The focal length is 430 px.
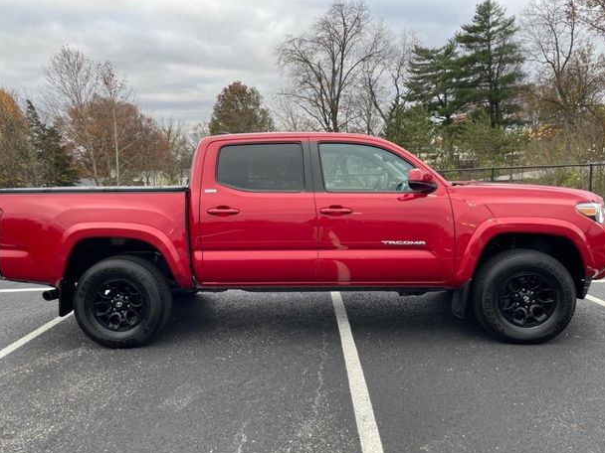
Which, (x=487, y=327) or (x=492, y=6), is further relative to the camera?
(x=492, y=6)

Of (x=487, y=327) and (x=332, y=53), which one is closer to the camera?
(x=487, y=327)

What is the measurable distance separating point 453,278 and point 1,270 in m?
3.92

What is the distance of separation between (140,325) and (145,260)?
0.57m

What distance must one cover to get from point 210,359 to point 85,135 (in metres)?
25.0

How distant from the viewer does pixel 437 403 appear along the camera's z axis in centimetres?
280

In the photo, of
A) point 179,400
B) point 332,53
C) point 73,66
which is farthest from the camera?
point 332,53

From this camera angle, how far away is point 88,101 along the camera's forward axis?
2402 cm

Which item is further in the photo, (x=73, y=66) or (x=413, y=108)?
(x=413, y=108)

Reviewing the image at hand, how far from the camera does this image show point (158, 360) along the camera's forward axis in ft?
11.6

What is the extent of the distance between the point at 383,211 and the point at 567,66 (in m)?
35.3

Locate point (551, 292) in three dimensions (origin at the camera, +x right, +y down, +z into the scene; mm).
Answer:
(2134, 567, 3648)

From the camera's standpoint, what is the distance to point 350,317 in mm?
4459

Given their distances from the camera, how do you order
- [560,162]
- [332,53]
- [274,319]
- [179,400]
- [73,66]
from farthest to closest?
[332,53] → [73,66] → [560,162] → [274,319] → [179,400]

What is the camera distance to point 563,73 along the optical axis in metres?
31.5

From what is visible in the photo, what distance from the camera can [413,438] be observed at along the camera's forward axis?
2.44m

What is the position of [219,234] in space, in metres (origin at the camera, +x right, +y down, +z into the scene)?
(-0.70, 0.07, 3.60)

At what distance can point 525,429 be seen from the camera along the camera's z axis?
2.52 m

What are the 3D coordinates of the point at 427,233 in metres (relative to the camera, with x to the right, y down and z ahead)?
(1.05, 0.06, 3.58)

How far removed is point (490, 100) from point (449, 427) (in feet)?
151

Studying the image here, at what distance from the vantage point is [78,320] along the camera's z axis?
3.74 metres

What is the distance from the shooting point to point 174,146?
1605 inches

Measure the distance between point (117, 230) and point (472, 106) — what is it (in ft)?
154
